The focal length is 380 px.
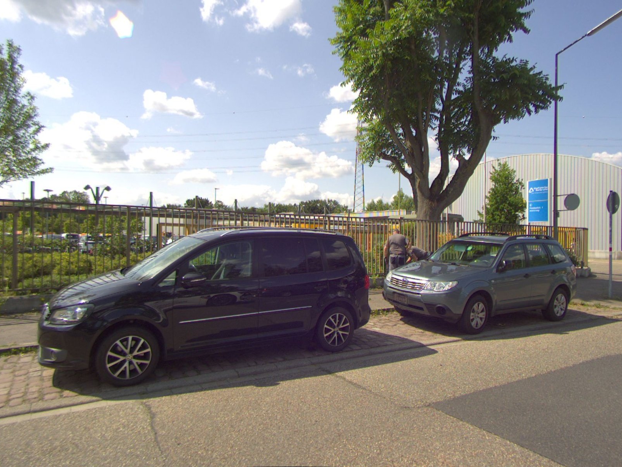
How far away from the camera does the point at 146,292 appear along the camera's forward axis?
4.01m

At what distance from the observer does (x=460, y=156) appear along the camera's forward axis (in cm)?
1292

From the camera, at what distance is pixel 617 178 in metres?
33.3

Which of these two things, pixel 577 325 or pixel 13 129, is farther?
pixel 13 129

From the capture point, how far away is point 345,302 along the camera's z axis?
5.71m

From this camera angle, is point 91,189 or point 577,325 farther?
point 91,189

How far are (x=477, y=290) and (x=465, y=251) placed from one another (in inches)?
83.7

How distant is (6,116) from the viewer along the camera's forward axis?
293 inches

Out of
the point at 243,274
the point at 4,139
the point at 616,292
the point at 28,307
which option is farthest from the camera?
the point at 616,292

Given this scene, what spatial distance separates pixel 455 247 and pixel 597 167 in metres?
33.6

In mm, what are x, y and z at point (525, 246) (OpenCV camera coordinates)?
(4612, 273, 8463)

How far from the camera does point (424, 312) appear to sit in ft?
25.4

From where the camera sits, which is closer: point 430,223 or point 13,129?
point 13,129

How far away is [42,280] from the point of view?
26.1 feet

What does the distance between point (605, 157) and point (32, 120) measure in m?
40.5

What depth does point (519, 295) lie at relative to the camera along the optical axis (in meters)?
7.44

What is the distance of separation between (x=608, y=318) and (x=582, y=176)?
33.3 m

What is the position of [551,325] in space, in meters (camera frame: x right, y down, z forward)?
(4.29, 1.59, 7.04)

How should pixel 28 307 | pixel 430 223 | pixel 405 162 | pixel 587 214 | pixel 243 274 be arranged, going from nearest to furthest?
pixel 243 274 < pixel 28 307 < pixel 430 223 < pixel 405 162 < pixel 587 214

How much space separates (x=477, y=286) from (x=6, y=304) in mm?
8320

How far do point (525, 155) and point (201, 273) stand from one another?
135 ft

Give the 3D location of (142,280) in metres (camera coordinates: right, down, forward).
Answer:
(-1.85, 0.49, 4.10)

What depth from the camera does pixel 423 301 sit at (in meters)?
6.59
